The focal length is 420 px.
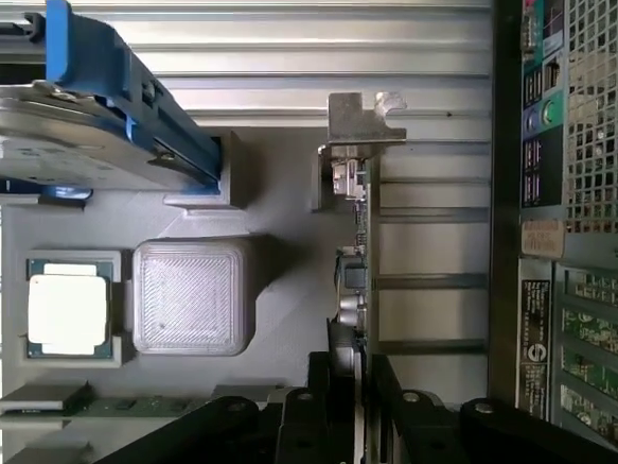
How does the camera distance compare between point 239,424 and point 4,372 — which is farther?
point 4,372

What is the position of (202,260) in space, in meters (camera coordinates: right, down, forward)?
(-0.026, 0.007, 0.101)

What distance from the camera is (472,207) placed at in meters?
0.246

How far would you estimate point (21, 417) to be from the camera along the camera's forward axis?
0.216m

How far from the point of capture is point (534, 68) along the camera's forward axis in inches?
8.46

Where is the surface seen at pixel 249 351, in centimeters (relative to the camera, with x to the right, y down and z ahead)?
(-3.4, 6.9, 24.1)

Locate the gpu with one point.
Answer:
[372, 254]

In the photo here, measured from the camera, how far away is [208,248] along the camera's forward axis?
0.334ft

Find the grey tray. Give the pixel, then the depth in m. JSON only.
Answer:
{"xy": [297, 206], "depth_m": 0.242}

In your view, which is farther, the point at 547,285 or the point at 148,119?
the point at 547,285

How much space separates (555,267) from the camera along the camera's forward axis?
0.227m

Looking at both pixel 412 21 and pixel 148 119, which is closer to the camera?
pixel 148 119

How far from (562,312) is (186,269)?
0.210m

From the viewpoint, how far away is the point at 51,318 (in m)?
0.225

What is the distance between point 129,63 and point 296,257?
6.15 inches

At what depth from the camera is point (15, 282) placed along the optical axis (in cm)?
24.1

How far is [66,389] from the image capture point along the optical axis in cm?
23.2

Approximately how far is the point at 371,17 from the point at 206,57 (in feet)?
0.331

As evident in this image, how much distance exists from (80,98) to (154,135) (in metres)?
0.027
